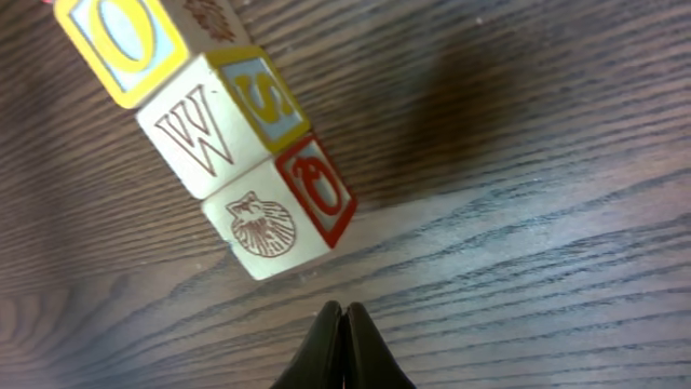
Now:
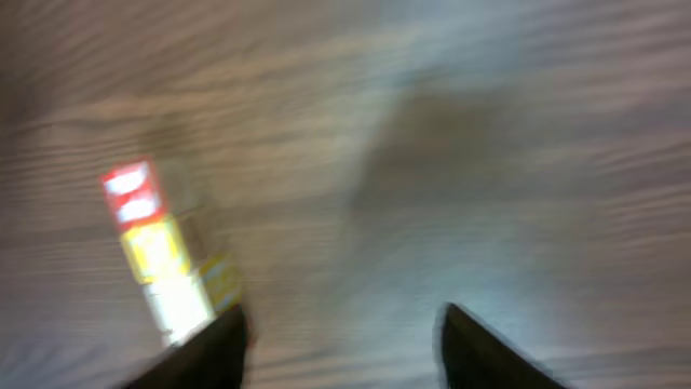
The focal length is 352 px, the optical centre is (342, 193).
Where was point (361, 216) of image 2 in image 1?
out of view
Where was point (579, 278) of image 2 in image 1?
out of view
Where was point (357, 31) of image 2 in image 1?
out of view
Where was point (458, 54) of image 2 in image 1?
out of view
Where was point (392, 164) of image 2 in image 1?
out of view
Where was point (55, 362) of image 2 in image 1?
[81, 307]
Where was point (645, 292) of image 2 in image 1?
out of view
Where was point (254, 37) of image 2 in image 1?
out of view
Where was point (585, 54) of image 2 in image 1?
out of view
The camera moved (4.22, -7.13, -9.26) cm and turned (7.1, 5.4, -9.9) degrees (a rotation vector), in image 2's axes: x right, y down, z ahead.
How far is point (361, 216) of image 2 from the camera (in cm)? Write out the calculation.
In image 1: out of view, so can't triangulate
Depth by eye ≈ 17.6 cm
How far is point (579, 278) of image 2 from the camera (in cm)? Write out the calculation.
In image 1: out of view, so can't triangulate
Depth by eye ≈ 15.7 cm
